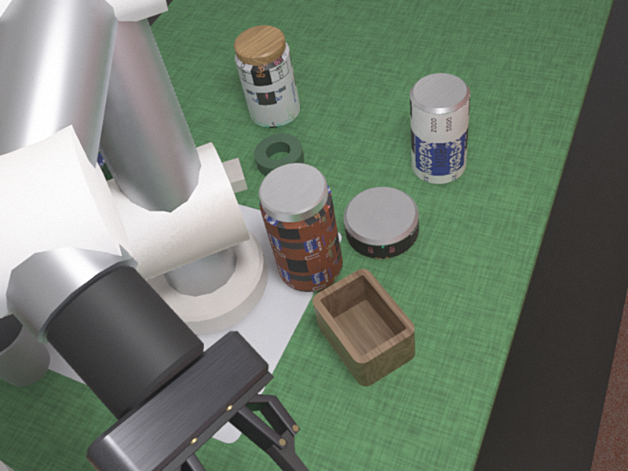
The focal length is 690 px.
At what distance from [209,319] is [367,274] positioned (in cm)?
17.3

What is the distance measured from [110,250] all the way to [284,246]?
27.8 cm

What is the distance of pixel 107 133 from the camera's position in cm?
58.4

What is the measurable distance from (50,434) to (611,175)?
172.8cm

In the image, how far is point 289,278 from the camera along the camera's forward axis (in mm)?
754

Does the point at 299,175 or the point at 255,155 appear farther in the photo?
the point at 255,155

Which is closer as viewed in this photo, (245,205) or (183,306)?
(183,306)

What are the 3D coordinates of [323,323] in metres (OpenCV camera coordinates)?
(0.009, 0.089, 0.705)

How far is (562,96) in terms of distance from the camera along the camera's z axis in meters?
0.91

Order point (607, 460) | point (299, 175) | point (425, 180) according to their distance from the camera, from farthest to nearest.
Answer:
point (607, 460)
point (425, 180)
point (299, 175)

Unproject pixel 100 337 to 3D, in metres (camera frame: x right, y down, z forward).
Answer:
(-0.131, 0.063, 0.424)

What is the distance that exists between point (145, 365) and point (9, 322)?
391 mm

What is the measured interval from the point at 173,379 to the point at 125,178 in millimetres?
239

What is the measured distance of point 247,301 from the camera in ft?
2.44

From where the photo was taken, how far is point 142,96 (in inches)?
22.33

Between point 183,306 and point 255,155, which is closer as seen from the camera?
point 183,306

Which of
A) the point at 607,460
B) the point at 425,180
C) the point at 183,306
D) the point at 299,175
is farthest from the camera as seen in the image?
the point at 607,460

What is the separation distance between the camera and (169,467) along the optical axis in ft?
1.36

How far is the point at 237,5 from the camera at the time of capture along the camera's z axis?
1.13 m

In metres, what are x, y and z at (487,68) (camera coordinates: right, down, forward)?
(0.240, -0.230, 0.958)

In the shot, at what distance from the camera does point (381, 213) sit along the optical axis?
782 millimetres

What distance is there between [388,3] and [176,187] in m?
0.60

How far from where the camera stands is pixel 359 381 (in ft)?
2.27
